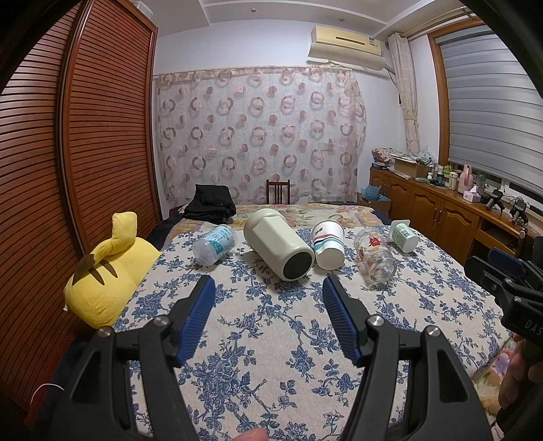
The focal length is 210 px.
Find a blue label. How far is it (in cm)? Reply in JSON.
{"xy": [214, 245], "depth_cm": 36.5}
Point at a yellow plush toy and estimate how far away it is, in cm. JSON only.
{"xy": [108, 271], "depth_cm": 47.2}
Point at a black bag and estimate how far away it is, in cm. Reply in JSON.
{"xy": [210, 203], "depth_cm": 127.1}
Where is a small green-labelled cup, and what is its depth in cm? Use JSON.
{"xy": [403, 235], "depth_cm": 39.4}
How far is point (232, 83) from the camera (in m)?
1.736
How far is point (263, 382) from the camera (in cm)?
17.2
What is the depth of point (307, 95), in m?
1.825
